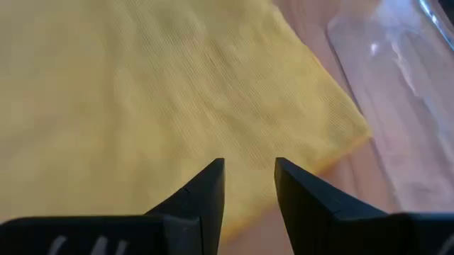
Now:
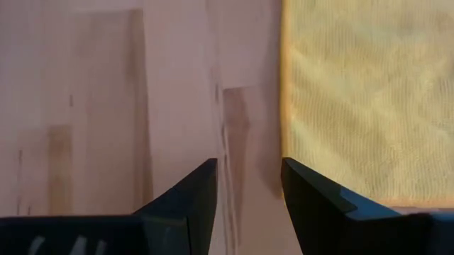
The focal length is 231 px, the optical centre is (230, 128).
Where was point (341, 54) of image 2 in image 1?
out of view
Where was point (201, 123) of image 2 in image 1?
out of view
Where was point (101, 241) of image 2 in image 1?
on the gripper
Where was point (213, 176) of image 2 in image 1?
on the gripper
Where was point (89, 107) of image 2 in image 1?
out of view
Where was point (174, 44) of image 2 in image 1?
out of view
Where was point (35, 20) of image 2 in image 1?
out of view
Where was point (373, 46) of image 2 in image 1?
out of view
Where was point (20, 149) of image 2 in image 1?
out of view
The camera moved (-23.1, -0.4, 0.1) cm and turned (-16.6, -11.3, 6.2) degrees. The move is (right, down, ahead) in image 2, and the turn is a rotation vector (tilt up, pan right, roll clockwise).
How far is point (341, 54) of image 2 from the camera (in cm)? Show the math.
In image 1: out of view, so can't triangulate
Depth ≈ 14.5 cm
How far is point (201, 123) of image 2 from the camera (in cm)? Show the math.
In image 1: out of view, so can't triangulate
Depth ≈ 13.5 cm
